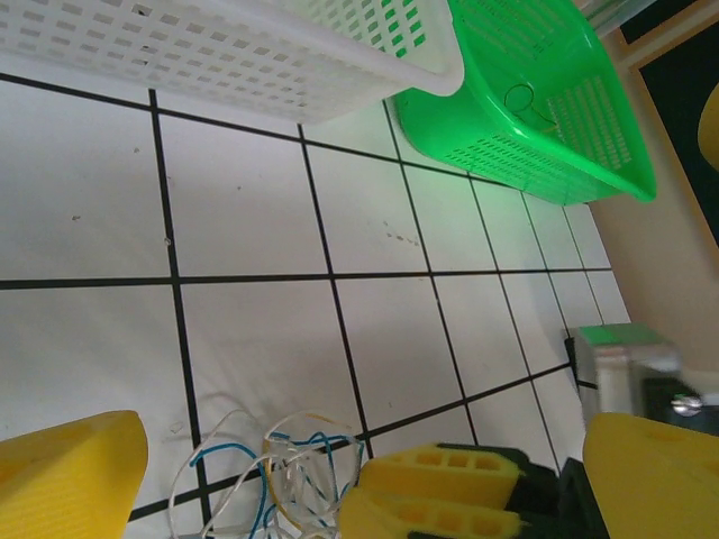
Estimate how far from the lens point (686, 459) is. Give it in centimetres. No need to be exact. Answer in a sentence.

From the lens, point (686, 459) is about 7 cm away.

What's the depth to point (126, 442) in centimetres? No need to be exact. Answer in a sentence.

The camera sees point (126, 442) at a depth of 9 cm.

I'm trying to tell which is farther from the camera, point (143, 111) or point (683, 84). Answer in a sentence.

Between point (143, 111) and point (683, 84), the one lying at greater depth is point (683, 84).

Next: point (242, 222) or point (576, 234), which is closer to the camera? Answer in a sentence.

Between point (242, 222) and point (576, 234), the lens is nearest to point (242, 222).

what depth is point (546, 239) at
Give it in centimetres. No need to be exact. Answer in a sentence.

Measured from the camera, point (546, 239) is 51 cm away.

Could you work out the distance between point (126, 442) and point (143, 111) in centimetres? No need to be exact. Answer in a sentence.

The estimated distance from point (143, 111) to point (126, 442) is 21 cm.

